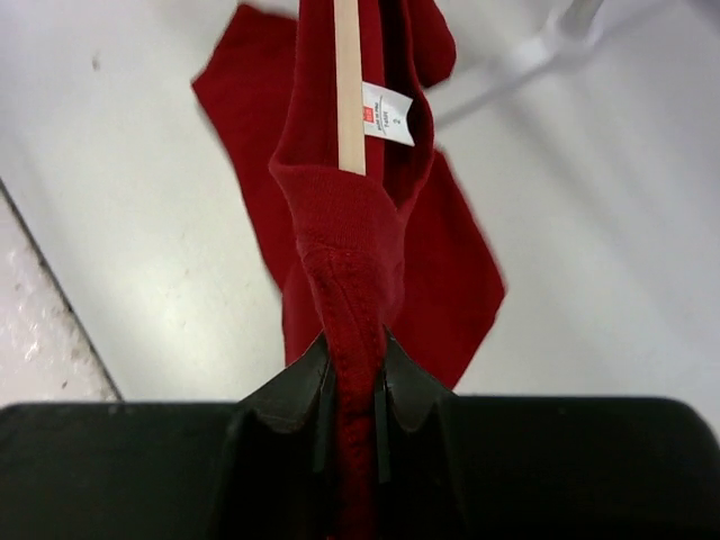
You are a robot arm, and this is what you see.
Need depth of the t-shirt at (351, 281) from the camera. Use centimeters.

about 10.6 centimeters

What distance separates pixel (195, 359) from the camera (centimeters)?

about 39.9 centimeters

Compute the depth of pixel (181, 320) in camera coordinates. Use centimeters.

about 40.6 centimeters

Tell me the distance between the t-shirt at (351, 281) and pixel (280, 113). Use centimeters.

about 36.6 centimeters

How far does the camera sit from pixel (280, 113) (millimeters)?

about 431 millimeters

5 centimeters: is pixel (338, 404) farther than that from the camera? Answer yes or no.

yes

